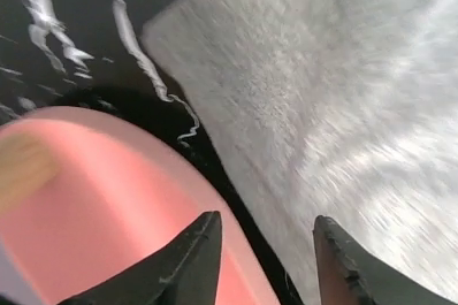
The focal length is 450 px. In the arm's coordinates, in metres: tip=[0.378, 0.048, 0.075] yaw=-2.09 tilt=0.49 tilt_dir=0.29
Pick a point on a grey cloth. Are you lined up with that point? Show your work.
Grey cloth: pixel (411, 69)
Going straight down, the gripper lands at: (320, 142)
Gap right in the image ≈ 0.033 m
Gap up in the image ≈ 0.039 m
Image right, in the arm's axes = (cos(yaw), sin(yaw)) = (cos(-2.09), sin(-2.09)) = (-0.496, -0.868)
Image up, in the arm's axes = (-sin(yaw), cos(yaw)) = (0.868, -0.496)
Move = gap right × image right + gap up × image up = 0.033 × (-0.496, -0.868) + 0.039 × (0.868, -0.496) = (0.017, -0.048) m
New position = tip + move = (0.378, 0.048) + (0.017, -0.048) = (0.395, 0.000) m
Distance to move = √(0.017² + (-0.048)²) = 0.051 m
Lined up (within 0.02 m)? 0.051 ≥ 0.02, so no
